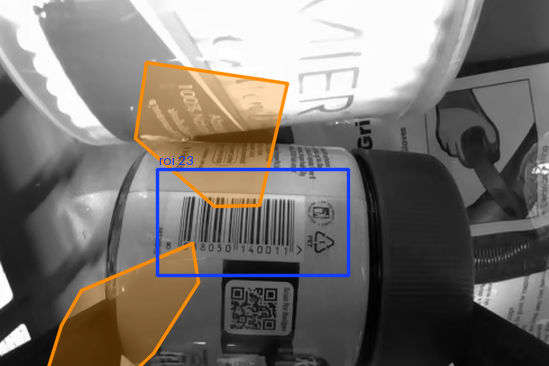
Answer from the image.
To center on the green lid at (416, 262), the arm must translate right.
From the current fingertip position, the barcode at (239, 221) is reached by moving 0.9 cm left, 3.0 cm up and 0.1 cm back.
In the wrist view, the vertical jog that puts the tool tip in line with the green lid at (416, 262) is 2.2 cm up.
